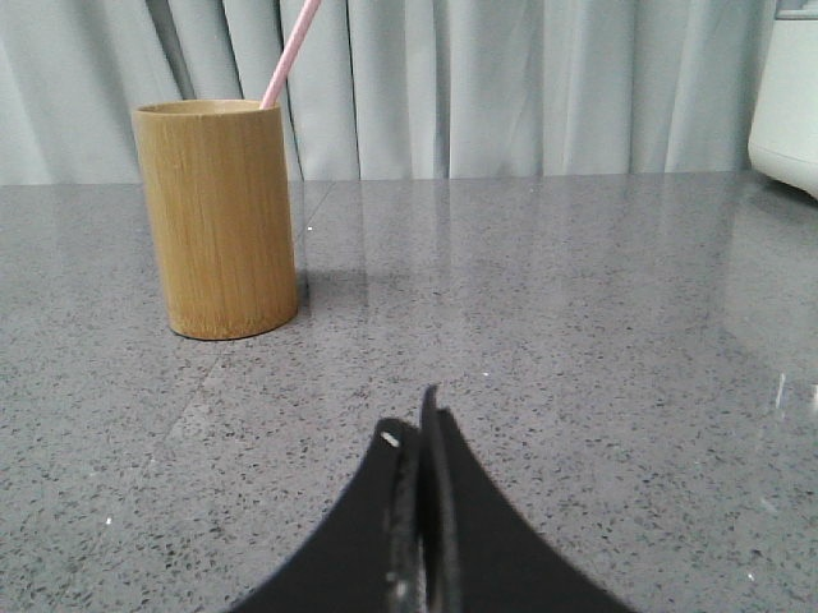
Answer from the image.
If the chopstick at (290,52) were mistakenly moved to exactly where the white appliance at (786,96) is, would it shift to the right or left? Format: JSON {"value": "right"}
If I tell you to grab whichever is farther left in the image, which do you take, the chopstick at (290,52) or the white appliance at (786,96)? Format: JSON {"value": "the chopstick"}
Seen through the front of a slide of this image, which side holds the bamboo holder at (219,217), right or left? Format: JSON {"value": "left"}
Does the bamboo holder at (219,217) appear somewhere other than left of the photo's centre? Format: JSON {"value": "no"}
